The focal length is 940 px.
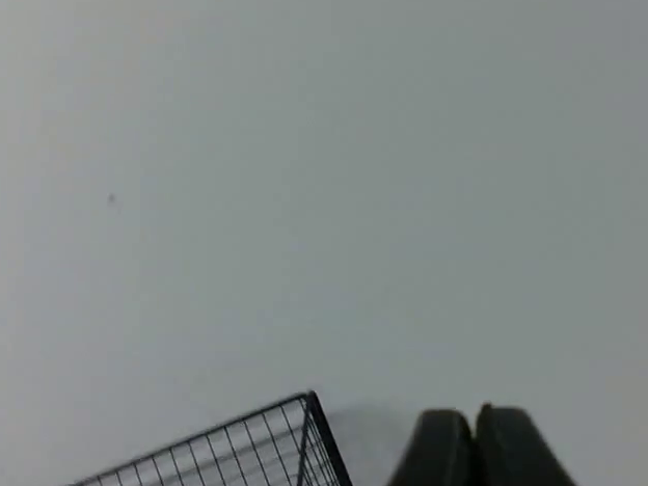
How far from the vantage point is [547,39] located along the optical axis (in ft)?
1.661

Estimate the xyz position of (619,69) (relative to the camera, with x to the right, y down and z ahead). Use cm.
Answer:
(16.2, -9.6, 50.4)

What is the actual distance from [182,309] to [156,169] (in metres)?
0.082

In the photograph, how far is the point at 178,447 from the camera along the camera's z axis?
0.575 meters

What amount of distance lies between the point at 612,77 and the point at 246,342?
0.257m

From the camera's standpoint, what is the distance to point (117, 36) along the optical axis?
53.5cm

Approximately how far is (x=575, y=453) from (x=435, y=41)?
25.4 cm

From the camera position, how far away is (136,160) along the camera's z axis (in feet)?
1.792

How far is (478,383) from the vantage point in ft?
1.788

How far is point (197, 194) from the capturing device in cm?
54.4

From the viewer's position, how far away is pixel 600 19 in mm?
501

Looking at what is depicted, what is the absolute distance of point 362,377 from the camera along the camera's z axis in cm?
55.1

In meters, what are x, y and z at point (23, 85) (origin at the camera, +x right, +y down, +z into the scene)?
(-0.164, -0.087, 0.547)

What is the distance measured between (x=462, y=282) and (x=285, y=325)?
0.106 metres

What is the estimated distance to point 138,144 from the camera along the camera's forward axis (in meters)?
0.545

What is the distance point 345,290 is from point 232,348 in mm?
75

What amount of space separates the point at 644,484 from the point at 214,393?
26.2cm

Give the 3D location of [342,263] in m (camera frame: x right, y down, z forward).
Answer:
(0.010, 0.012, 0.540)
